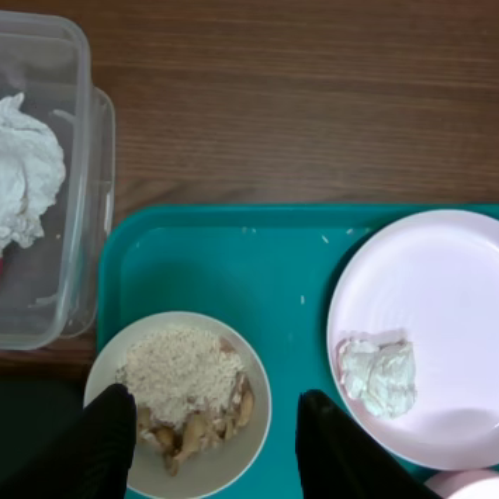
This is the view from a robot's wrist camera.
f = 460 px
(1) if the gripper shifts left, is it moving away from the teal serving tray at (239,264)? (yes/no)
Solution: Yes.
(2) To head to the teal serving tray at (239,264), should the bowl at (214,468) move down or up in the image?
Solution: up
